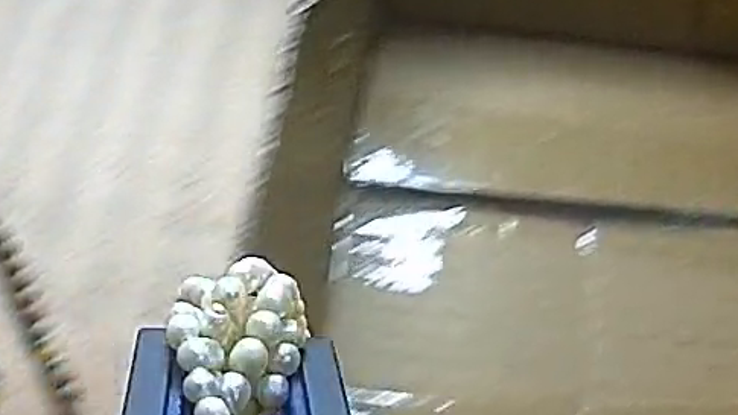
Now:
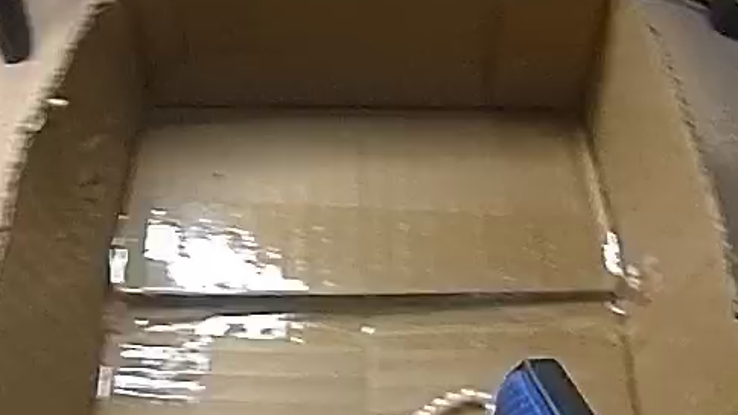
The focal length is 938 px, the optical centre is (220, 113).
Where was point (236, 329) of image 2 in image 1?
[465, 224]
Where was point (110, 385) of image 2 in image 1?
[344, 266]
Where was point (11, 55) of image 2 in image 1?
out of view
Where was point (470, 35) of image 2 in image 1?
out of view
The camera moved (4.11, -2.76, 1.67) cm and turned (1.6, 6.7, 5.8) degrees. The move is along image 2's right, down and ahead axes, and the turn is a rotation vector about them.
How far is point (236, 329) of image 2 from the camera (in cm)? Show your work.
In image 1: (465, 224)
Lens distortion: too large to triangulate
Depth ≈ 26.8 cm
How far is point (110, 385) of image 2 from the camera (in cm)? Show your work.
In image 1: (344, 266)
Lens distortion: too large to triangulate
Depth ≈ 26.0 cm
